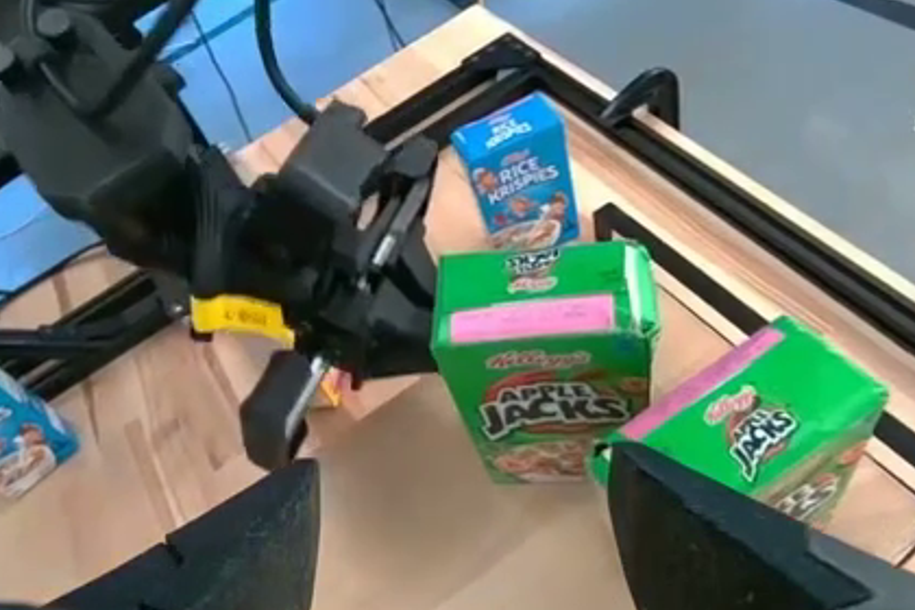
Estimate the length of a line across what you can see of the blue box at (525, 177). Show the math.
Actual size ≈ 7.2 cm
Endpoints: (477, 196), (567, 161)
Size in pixels = √((567 - 477)² + (196 - 161)²) = 97 px
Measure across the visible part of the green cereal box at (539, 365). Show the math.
Actual size ≈ 7.2 cm
Endpoints: (441, 374), (651, 356)
Size in pixels = √((651 - 441)² + (374 - 356)²) = 211 px
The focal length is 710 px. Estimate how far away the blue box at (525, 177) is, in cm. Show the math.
Depth = focal length × actual size / size in pixels = 710 × 7.2 / 97 = 52.7 cm
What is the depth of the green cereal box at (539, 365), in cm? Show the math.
Depth = focal length × actual size / size in pixels = 710 × 7.2 / 211 = 24.2 cm
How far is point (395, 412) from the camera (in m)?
0.38
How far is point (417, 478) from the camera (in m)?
0.35
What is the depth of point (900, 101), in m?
1.69
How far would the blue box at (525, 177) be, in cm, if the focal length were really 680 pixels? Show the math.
Depth = focal length × actual size / size in pixels = 680 × 7.2 / 97 = 50.5 cm
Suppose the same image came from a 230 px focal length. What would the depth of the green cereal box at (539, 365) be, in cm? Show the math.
Depth = focal length × actual size / size in pixels = 230 × 7.2 / 211 = 7.8 cm
